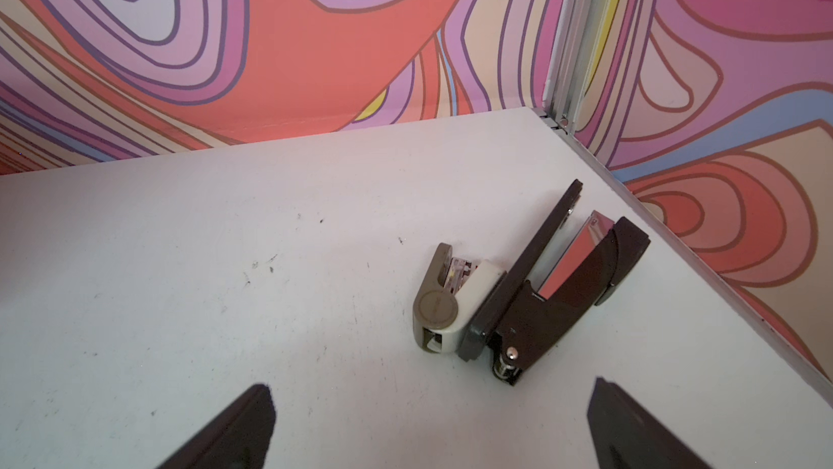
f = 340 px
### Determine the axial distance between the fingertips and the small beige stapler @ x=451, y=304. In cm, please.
9.1

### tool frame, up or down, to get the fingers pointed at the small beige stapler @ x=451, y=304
down

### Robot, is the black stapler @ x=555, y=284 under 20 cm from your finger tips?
Yes

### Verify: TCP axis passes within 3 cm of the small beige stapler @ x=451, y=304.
No

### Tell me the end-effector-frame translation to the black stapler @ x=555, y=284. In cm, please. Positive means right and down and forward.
[7.4, 5.1, 11.3]

